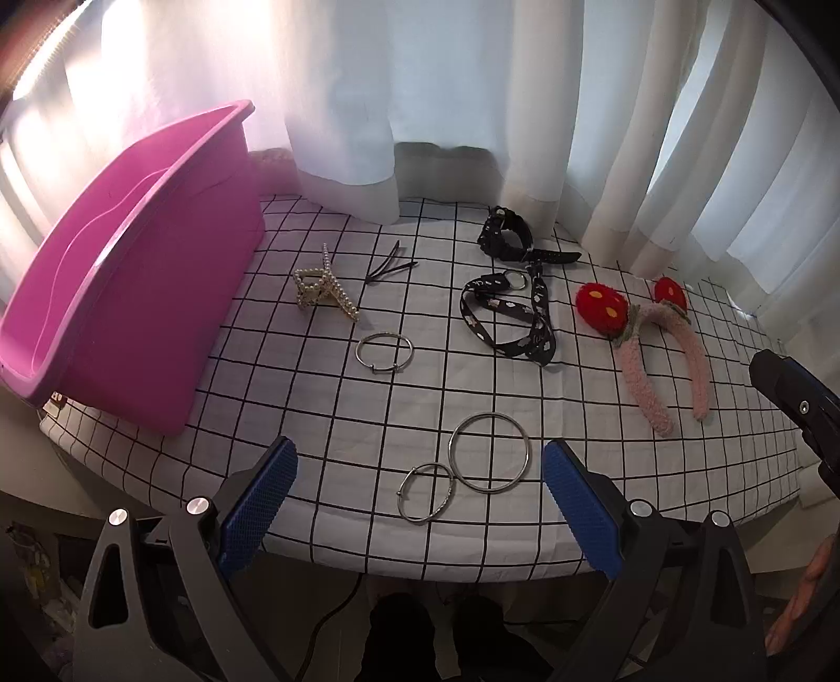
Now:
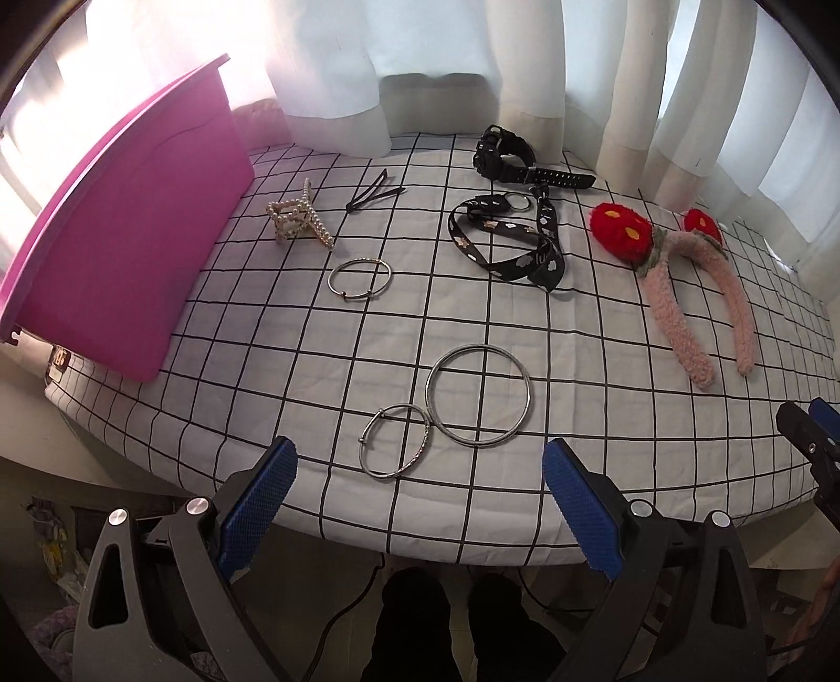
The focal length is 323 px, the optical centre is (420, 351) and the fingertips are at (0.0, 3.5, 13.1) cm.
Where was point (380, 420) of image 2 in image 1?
[412, 476]
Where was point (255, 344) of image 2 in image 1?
[290, 408]
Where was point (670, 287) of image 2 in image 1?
[640, 356]
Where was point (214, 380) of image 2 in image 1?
[250, 440]
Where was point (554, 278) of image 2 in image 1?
[547, 356]
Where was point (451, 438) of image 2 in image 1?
[470, 488]
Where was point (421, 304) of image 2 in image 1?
[439, 377]
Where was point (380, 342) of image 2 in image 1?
[408, 411]
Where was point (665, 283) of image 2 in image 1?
[636, 353]
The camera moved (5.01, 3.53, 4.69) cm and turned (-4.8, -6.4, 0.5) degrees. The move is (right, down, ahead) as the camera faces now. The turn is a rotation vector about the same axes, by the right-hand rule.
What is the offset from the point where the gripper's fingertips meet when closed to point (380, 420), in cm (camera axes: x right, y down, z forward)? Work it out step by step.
Match in image 1: (412, 476)
Lens distortion: small
Corrected for the turn = (412, 476) rotated by (4.8, 6.4, -0.5) degrees = (449, 446)
Shift in x = 449 − 380 = 69 px
Pixels from centre = 449 − 420 = 29 px
Depth = (focal length × move right − pixels from centre × move ahead) / shift = (323 × 5.01 − 29 × 4.69) / 69 = (1618.23 − 136.01) / 69 = 1482.22 / 69 = 21.5 cm
Right of the camera = (x − centre x) × depth / focal length = (380 − 420) × 21.5 / 323 = -2.7 cm
Down from the camera = (y − centre y) × depth / focal length = (420 − 351) × 21.5 / 323 = 4.6 cm
From the fingertips = (right, down, depth) − fingertips = (-2.7, 4.6, 21.5) − (0.0, 3.5, 13.1) = (-2.7, 1.1, 8.4) cm
Between the fingers? no
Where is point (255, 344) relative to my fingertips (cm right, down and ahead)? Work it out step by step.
Match in image 1: (290, 408)
Lens distortion: too large to triangulate
Estimated depth ≈ 24.3 cm
Right of the camera ≈ -13.7 cm
Down from the camera ≈ -0.6 cm
From the fingertips = (right, down, depth) − fingertips = (-13.7, -0.6, 24.3) − (0.0, 3.5, 13.1) = (-13.7, -4.1, 11.2) cm
Between the fingers? no
